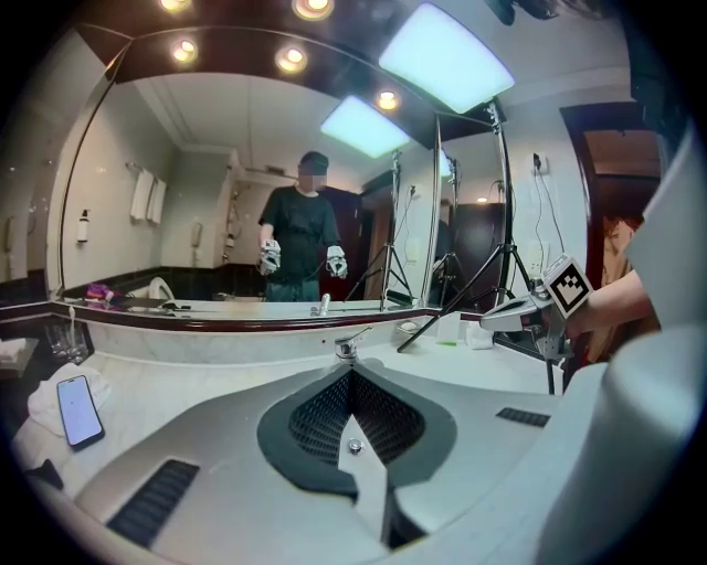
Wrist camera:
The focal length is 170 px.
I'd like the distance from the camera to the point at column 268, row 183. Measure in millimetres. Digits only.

1722

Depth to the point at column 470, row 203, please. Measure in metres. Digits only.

0.794

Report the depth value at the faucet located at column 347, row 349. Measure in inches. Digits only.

15.5

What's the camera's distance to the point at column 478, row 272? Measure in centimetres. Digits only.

44.4

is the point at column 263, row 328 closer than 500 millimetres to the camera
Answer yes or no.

Yes

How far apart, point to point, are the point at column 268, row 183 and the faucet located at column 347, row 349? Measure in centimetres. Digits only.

212.5

